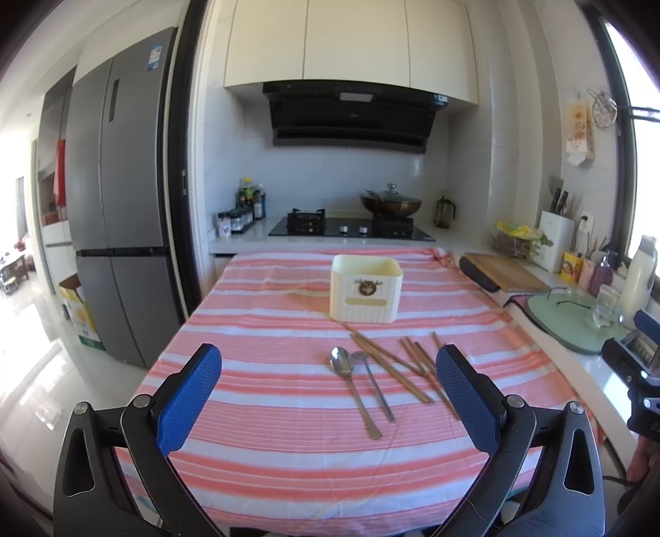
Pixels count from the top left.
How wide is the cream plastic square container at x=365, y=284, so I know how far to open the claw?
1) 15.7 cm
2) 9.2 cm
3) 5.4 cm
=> 1
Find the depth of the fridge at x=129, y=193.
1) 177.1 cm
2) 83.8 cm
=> 2
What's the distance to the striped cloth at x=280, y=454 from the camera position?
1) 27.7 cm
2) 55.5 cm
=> 1
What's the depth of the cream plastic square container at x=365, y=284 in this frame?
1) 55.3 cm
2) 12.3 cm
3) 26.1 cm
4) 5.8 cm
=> 1
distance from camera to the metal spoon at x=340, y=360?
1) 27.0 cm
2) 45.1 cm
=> 2
